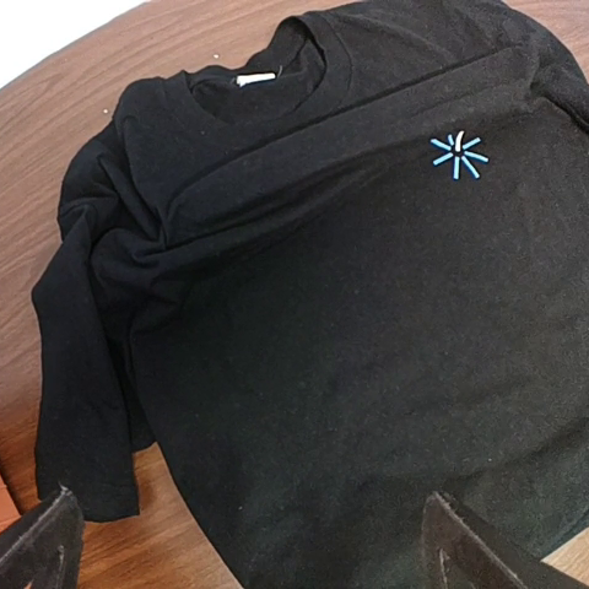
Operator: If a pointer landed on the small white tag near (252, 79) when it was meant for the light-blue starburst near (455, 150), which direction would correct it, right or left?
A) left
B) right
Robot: B)
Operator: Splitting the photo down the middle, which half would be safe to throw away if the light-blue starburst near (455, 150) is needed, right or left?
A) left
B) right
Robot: A)
